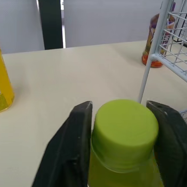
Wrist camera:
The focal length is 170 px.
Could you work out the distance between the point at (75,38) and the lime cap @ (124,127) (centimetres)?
I get 66.5 centimetres.
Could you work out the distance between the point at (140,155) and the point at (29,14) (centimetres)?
I get 62.5 centimetres.
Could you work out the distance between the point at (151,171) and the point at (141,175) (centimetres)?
I get 0.6 centimetres.
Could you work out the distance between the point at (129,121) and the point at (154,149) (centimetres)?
I get 2.2 centimetres.
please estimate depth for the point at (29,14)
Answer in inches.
Depth: 22.7 inches.
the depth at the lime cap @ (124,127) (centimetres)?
The depth is 7.5 centimetres.
